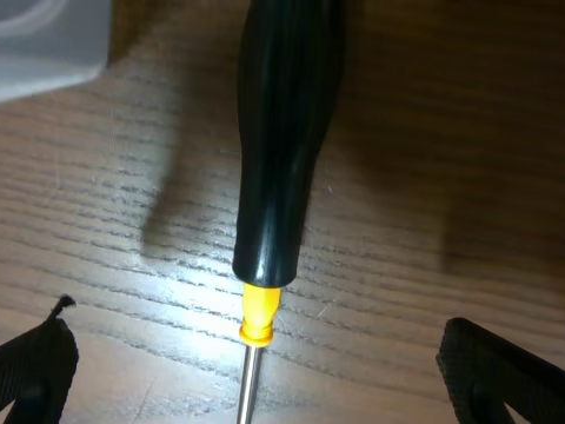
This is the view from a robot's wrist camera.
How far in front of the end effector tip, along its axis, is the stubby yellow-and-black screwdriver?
about 15 millimetres

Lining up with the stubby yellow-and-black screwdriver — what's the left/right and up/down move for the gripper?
right 8 millimetres, then up 71 millimetres

